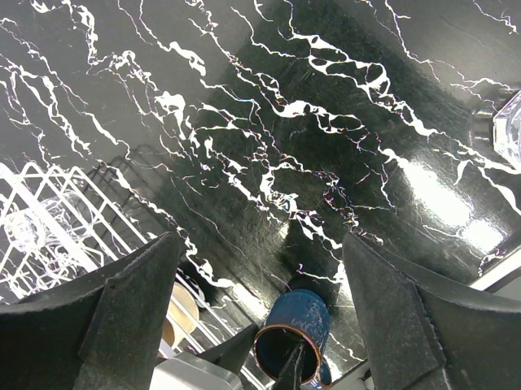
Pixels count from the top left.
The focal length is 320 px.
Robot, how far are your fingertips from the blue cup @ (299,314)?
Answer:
I'd put it at 7.1in.
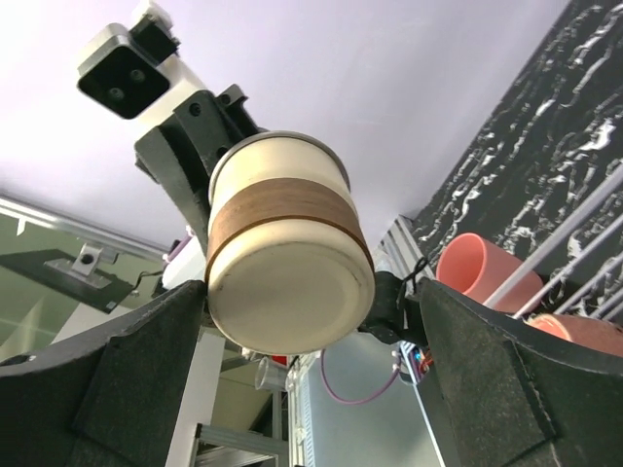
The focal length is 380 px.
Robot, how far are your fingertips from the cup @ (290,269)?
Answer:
I'd put it at 0.8in.
